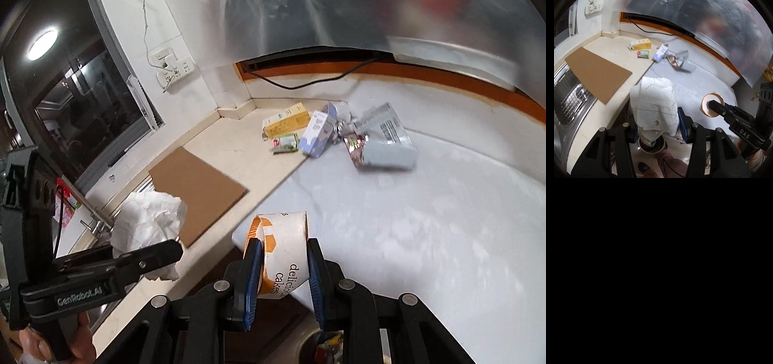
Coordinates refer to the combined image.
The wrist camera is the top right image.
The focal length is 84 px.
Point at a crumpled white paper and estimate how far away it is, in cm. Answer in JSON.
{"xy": [655, 104], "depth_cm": 8.9}
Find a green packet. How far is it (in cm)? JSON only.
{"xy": [643, 54], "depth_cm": 40.5}
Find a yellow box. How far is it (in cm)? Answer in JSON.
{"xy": [641, 44], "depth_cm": 43.6}
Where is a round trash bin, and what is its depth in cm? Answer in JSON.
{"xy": [651, 146], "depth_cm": 67.4}
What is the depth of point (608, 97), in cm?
24.1
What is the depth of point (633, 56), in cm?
40.2
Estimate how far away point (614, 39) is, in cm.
47.9
